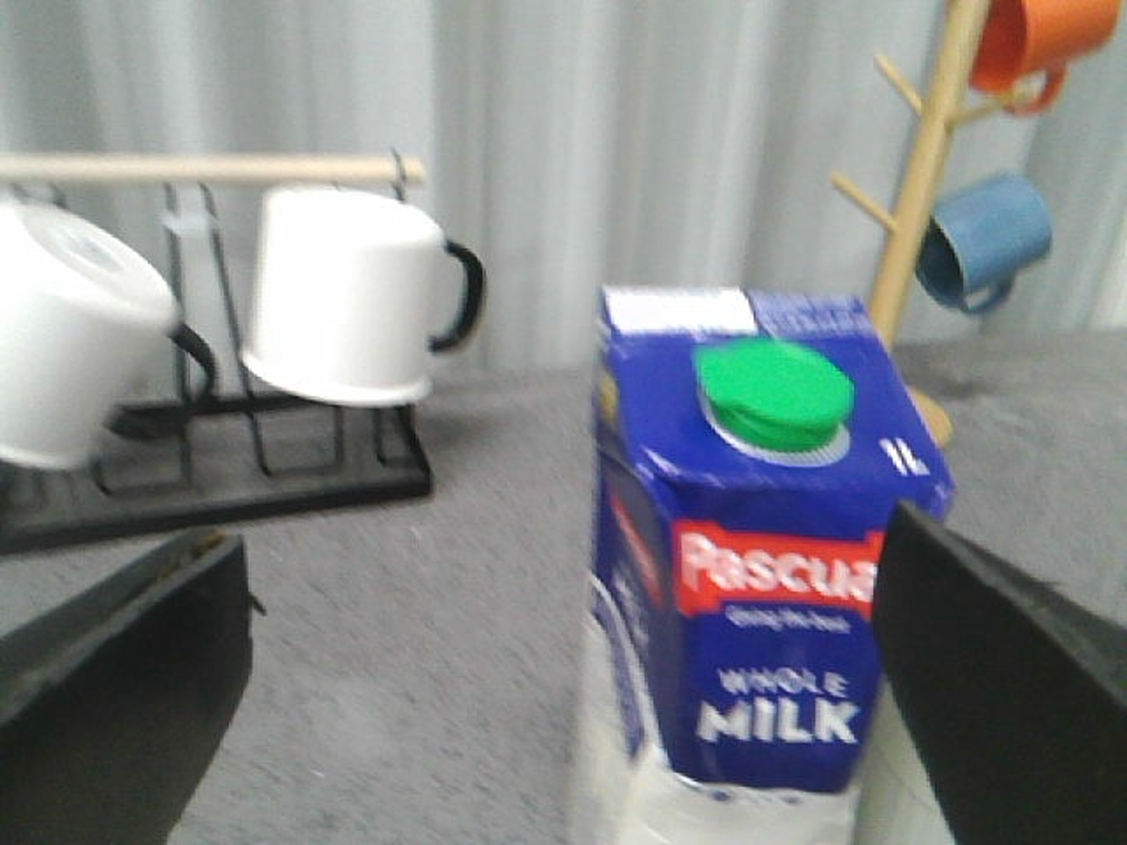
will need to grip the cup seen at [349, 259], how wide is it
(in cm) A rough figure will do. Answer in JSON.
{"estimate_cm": 13}
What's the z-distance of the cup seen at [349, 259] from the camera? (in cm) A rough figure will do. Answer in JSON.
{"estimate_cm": 41}
